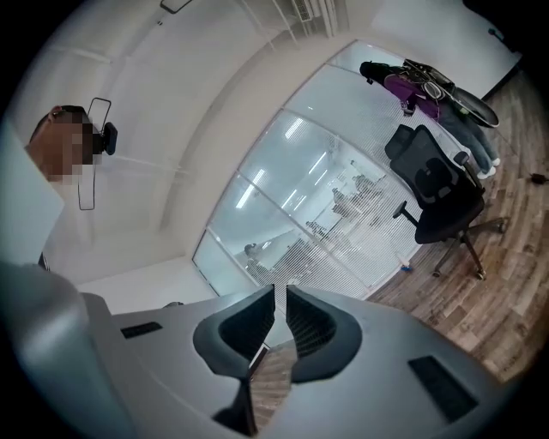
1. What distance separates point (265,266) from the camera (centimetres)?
Roughly 142.1 centimetres from the viewpoint.
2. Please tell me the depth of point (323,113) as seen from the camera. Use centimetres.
104.6 centimetres, roughly.
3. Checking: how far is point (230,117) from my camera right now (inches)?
I'd say 57.6 inches.
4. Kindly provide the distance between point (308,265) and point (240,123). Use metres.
1.882 metres
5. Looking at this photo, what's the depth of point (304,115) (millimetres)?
Roughly 1122 millimetres from the viewpoint.
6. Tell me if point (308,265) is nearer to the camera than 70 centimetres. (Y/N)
N
